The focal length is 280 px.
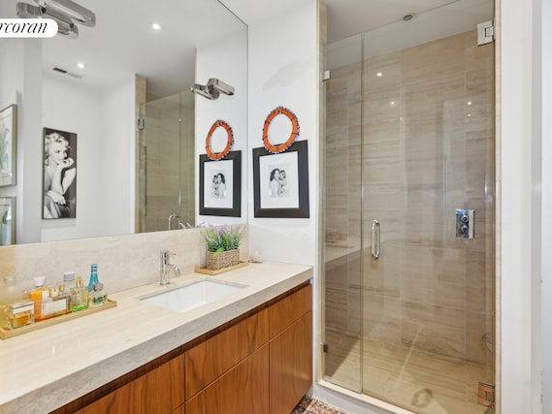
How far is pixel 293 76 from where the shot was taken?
1.95m

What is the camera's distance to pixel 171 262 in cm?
159

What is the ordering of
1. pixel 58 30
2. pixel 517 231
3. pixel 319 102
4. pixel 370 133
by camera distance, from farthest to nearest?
pixel 370 133, pixel 319 102, pixel 517 231, pixel 58 30

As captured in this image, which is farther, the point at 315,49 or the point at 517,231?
the point at 315,49

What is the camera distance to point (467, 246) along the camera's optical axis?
187 centimetres

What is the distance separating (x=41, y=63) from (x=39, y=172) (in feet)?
1.45

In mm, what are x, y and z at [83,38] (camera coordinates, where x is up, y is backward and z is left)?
(768, -1240, 876)

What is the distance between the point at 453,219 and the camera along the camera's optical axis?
197 centimetres

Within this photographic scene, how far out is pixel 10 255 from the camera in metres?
0.98

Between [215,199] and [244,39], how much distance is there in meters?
1.26

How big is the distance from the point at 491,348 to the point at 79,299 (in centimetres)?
198

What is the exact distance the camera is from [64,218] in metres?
1.17

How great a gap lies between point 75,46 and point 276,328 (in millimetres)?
1643

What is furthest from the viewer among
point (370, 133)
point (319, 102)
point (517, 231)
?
point (370, 133)

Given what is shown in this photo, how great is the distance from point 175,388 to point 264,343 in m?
0.54

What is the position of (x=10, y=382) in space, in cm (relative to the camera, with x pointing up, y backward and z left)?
(-41, -62, 62)

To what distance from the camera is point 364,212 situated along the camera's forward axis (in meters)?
2.13

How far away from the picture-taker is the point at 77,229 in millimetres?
1200

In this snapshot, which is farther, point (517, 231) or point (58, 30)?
point (517, 231)

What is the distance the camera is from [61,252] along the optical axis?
112cm

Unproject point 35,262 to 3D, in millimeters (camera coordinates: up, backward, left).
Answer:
(-213, -1043, 930)

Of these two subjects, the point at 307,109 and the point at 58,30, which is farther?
the point at 307,109

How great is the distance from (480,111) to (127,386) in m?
2.16
